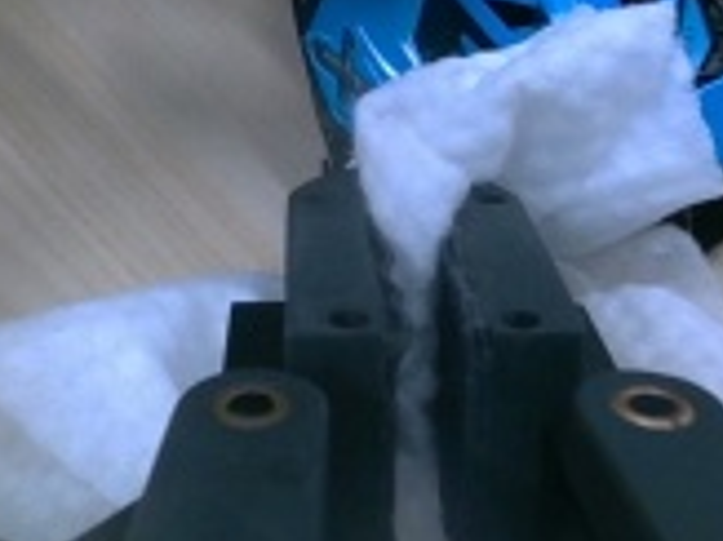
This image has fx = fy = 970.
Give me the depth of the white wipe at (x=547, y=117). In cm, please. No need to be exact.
Its depth is about 9 cm.

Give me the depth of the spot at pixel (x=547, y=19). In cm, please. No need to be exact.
Its depth is about 11 cm.

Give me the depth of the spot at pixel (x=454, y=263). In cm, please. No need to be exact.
Its depth is about 8 cm.

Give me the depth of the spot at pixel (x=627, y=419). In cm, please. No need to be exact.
Its depth is about 6 cm.

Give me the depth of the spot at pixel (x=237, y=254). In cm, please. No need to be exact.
Its depth is about 13 cm.

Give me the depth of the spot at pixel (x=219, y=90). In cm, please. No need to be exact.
Its depth is about 14 cm.

